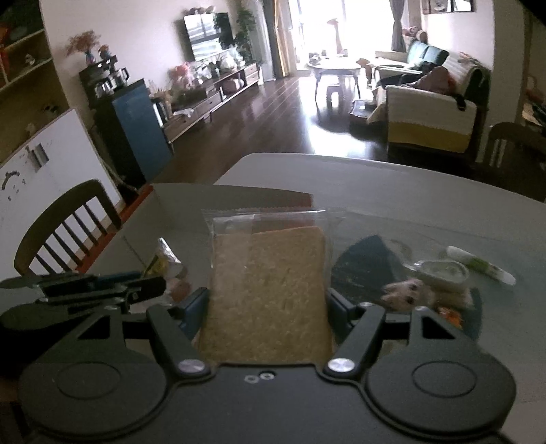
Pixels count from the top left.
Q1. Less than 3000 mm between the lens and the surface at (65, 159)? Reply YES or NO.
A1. YES.

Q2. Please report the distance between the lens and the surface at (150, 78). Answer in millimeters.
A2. 2181 mm.

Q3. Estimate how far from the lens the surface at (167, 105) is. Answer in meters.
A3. 2.202 m.

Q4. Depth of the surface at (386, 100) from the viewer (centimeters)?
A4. 145.1 cm.

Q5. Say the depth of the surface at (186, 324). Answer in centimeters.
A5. 9.2 cm.

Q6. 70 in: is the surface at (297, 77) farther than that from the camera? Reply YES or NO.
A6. YES.

